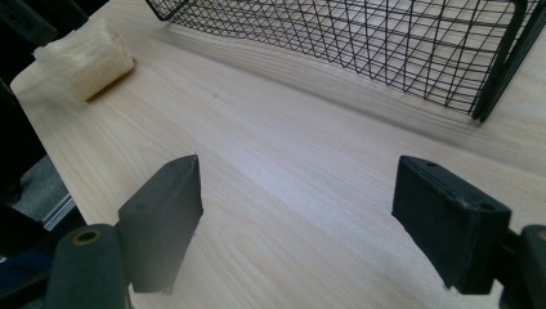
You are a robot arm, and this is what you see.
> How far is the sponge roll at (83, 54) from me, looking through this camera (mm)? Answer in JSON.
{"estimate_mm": 292}
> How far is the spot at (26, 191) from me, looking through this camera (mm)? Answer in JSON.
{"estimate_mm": 1221}
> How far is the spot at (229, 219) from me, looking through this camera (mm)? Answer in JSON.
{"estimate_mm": 184}
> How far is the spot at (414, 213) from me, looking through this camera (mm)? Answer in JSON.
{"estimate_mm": 89}
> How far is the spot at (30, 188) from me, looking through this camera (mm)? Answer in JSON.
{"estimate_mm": 1222}
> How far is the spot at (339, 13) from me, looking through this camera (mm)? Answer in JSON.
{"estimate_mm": 260}
